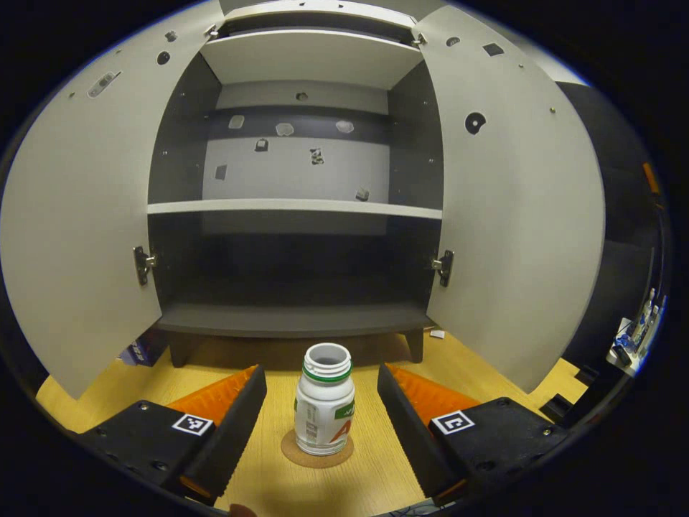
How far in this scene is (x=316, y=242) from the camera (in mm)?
569

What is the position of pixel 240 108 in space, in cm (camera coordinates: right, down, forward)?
(-26.5, -46.2, 44.1)

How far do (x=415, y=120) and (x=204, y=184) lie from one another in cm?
53.1

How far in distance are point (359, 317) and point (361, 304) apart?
2.02 inches

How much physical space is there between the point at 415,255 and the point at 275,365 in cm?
35.5

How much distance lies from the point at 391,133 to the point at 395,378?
63.7 centimetres

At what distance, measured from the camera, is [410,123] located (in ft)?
1.399

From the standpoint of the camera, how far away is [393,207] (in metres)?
0.313

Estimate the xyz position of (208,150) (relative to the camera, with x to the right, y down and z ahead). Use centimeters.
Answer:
(-34.0, -32.0, 45.3)

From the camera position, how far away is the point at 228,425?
2.58 inches

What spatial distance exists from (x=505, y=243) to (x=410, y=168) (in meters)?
0.319

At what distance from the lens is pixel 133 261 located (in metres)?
0.201

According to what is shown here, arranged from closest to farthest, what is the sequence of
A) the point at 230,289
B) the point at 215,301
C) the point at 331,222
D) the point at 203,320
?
1. the point at 203,320
2. the point at 215,301
3. the point at 230,289
4. the point at 331,222

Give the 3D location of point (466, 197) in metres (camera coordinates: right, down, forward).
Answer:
(0.172, -0.096, 0.280)

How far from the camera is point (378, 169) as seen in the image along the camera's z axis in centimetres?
57.8

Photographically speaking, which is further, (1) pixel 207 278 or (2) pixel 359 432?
(1) pixel 207 278

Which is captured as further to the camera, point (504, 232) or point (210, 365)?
point (210, 365)

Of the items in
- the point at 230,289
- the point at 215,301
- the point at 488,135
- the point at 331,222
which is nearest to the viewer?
the point at 488,135

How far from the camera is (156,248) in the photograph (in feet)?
0.867

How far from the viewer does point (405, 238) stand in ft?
1.558

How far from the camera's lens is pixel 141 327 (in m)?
0.207

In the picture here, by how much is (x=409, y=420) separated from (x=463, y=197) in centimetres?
30.7

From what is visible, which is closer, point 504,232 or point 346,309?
point 504,232
